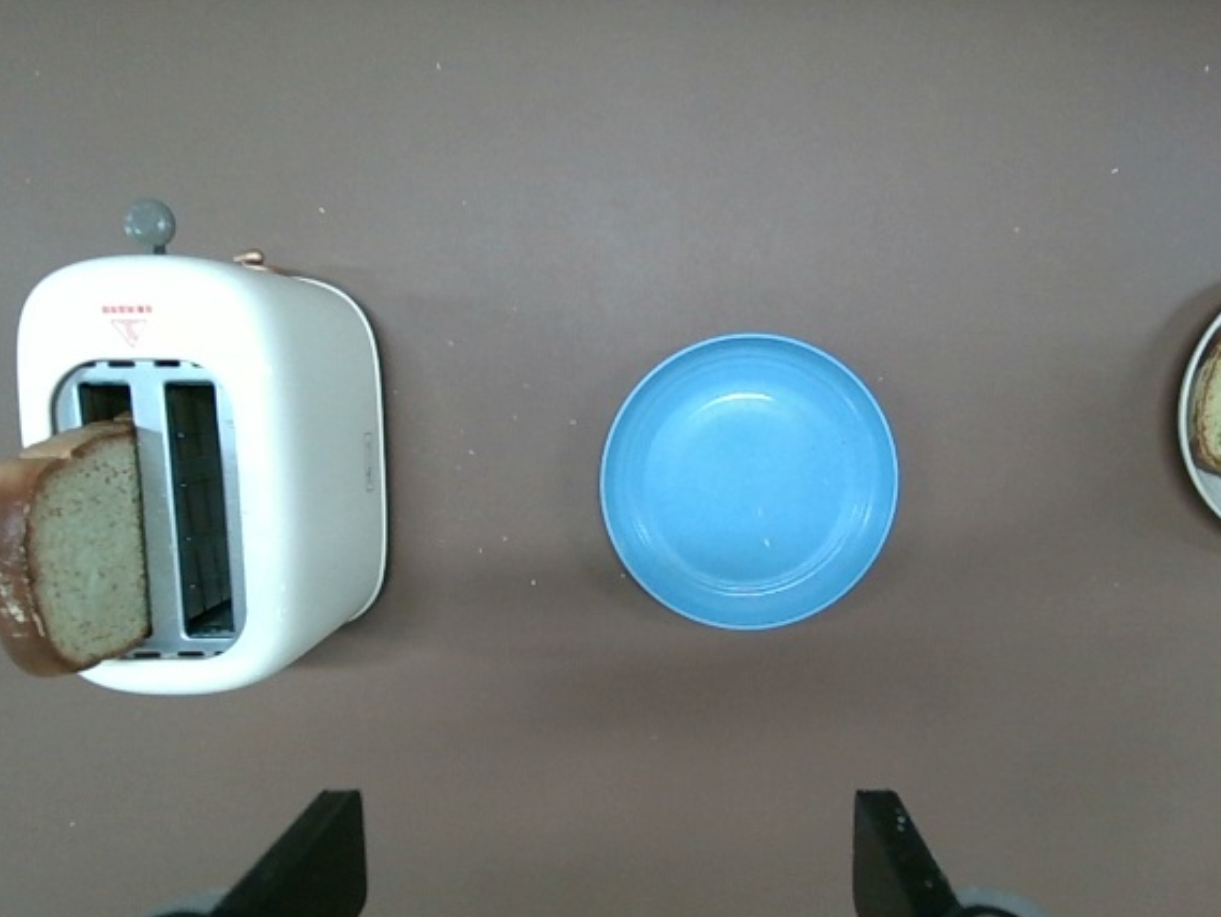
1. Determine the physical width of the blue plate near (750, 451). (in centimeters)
approximately 19.8 centimeters
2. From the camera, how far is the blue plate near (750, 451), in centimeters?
approximately 56.4 centimeters
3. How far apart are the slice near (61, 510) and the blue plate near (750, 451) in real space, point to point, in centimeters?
approximately 38.3 centimeters
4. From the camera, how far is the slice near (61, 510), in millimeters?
approximately 355 millimeters
